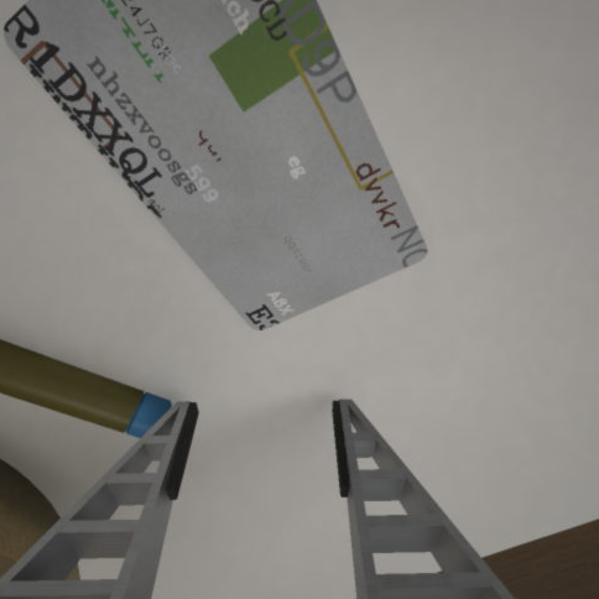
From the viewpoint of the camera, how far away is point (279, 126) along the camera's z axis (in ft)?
0.247

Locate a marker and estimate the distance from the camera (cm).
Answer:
[53, 384], 11.2 cm

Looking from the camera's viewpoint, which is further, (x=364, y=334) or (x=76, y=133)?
(x=364, y=334)

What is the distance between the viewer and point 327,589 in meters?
0.240

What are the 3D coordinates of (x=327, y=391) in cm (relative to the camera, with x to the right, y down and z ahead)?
(1.0, 3.1, 12.6)

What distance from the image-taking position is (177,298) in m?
0.104

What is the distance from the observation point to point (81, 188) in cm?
8.6

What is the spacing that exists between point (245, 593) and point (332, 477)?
154 mm

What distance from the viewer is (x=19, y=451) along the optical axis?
155 mm

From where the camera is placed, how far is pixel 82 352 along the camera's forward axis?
119mm

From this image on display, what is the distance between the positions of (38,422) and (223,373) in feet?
0.261

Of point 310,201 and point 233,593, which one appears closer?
point 310,201

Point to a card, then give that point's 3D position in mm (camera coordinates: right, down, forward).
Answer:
(223, 113), at (-16, -38, 74)

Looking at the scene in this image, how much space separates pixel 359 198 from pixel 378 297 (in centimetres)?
3.0

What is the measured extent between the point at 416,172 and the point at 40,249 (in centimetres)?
9.6

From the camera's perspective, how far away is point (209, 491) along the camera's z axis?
170mm

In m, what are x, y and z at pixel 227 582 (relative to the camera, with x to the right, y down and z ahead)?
(-0.045, 0.176, 0.238)

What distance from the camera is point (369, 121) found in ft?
0.243
